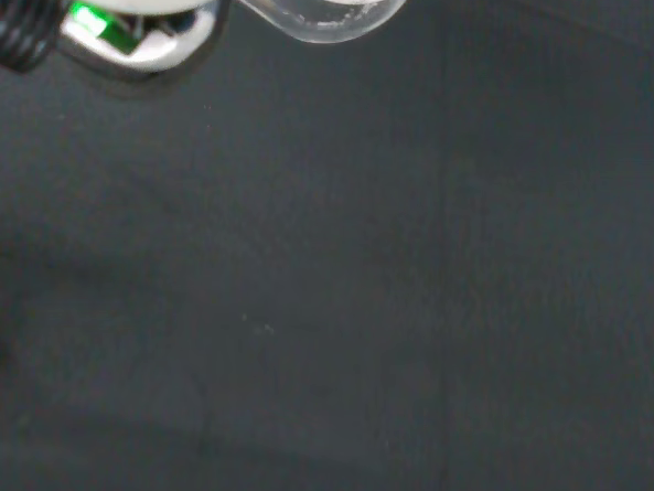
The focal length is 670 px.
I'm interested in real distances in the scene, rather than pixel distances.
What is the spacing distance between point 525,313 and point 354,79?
0.193 m

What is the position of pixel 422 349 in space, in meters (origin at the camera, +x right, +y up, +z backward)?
(0.052, -0.057, -0.367)

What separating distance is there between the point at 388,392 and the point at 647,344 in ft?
0.595

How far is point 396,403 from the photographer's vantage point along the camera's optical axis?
1.131ft

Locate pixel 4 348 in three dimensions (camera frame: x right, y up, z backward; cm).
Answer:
(-14.3, -4.6, -30.0)

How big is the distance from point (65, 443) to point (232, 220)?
0.142 meters

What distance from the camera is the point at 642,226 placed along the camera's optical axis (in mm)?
475

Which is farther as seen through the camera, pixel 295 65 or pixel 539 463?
pixel 295 65

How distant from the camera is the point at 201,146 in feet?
1.285

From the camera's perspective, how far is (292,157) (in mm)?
409

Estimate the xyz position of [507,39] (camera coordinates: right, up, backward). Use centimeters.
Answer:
(14.3, 16.4, -54.2)

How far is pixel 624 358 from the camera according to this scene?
1.338ft

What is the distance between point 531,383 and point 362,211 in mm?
137

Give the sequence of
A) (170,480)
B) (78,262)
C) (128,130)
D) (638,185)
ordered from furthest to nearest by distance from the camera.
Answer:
(638,185)
(128,130)
(78,262)
(170,480)

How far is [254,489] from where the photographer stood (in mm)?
301

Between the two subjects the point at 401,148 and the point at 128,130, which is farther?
the point at 401,148

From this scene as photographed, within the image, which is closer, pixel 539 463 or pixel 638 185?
pixel 539 463

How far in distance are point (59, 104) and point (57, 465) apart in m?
0.198

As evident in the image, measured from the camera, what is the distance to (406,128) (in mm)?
453

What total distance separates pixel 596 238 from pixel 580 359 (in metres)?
0.096

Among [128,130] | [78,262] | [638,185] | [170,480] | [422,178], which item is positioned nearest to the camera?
[170,480]

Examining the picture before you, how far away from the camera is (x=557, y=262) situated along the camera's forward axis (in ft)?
1.417

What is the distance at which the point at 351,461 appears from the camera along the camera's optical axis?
1.055ft
